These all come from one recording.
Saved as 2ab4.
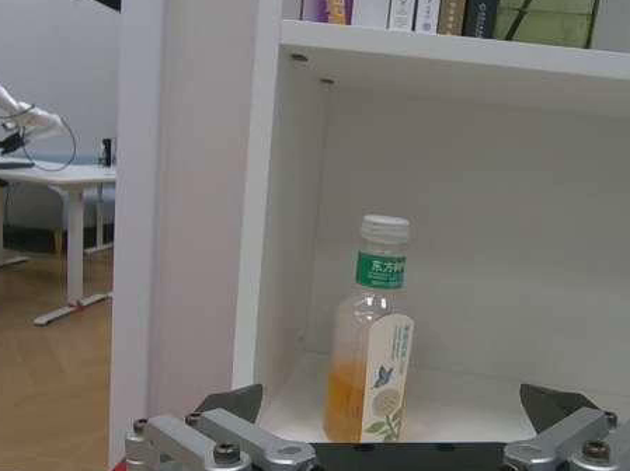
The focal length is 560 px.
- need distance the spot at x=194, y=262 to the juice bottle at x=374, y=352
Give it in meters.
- 0.360 m
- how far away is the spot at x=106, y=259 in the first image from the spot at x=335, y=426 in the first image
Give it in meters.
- 3.932 m
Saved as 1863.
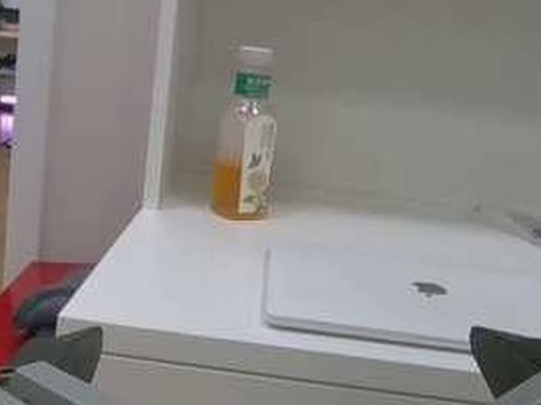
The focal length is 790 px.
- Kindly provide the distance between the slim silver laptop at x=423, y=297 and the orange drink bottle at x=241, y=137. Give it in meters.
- 0.306 m
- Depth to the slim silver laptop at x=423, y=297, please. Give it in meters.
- 0.723 m
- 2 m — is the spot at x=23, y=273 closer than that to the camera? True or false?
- true
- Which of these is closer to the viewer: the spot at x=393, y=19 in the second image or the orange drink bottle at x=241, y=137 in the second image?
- the orange drink bottle at x=241, y=137 in the second image
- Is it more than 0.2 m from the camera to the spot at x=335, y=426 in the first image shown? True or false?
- true
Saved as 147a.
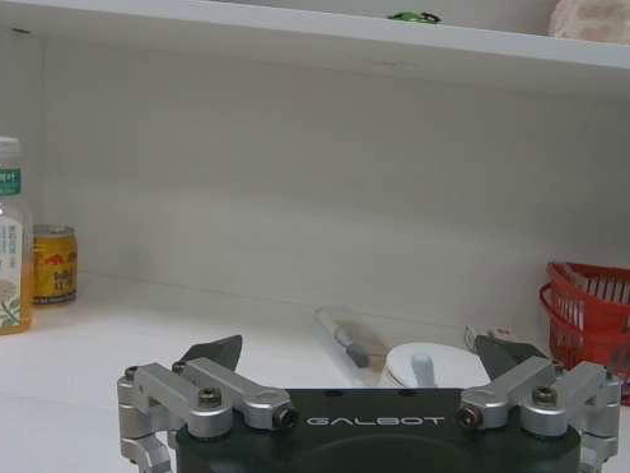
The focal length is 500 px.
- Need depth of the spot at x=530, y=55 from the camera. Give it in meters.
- 0.398 m
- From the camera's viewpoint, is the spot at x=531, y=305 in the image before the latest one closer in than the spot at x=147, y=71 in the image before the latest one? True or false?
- true
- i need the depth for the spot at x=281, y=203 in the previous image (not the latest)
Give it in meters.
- 1.058 m
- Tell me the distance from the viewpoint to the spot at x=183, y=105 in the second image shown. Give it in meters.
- 1.069 m
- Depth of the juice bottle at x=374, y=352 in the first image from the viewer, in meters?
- 0.445 m
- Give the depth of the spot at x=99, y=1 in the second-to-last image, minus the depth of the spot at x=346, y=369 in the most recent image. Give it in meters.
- 0.587 m
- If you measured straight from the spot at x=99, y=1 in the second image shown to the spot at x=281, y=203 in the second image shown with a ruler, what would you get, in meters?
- 0.401 m
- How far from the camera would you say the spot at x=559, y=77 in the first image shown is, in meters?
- 0.413 m
